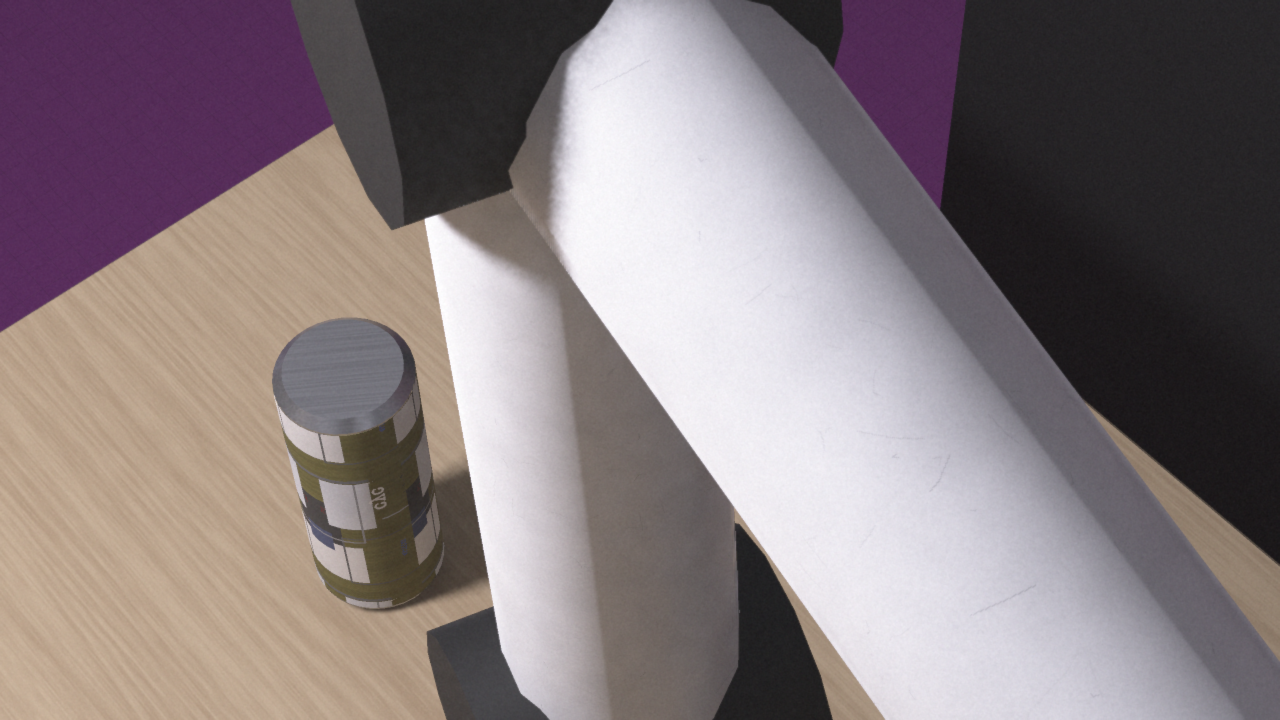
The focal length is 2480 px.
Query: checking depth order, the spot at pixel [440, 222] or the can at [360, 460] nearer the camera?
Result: The spot at pixel [440, 222].
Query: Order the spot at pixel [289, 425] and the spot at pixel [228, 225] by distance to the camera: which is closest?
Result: The spot at pixel [289, 425].
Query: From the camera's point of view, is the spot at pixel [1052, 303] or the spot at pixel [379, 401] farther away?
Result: The spot at pixel [1052, 303].
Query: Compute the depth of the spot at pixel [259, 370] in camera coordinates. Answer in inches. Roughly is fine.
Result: 42 inches.
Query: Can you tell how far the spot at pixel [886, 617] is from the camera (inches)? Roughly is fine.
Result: 19 inches.
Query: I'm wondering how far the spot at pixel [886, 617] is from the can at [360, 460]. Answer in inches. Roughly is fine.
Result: 18 inches.
